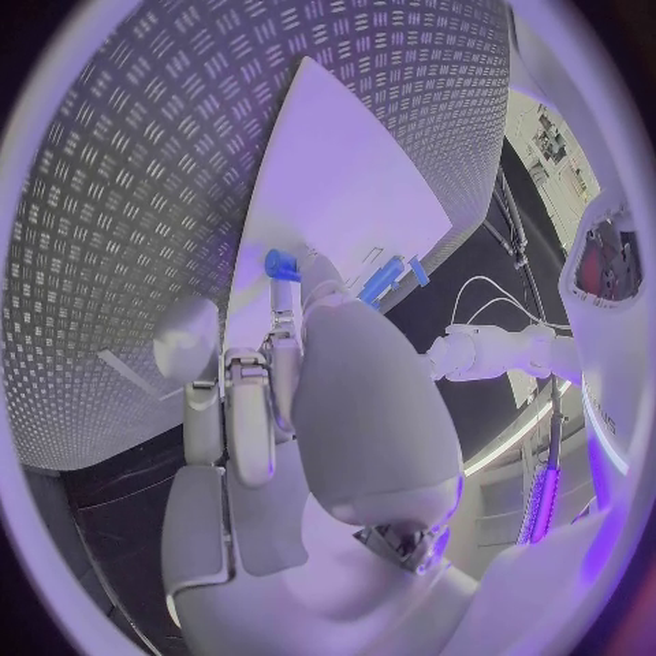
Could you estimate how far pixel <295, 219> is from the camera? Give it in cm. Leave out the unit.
10.2
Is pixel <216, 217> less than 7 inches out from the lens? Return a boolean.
True
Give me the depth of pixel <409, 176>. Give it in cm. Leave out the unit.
11.8
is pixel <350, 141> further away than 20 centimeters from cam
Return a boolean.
False
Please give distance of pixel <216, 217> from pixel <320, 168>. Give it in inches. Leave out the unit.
2.2
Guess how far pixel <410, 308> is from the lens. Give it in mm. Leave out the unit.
832
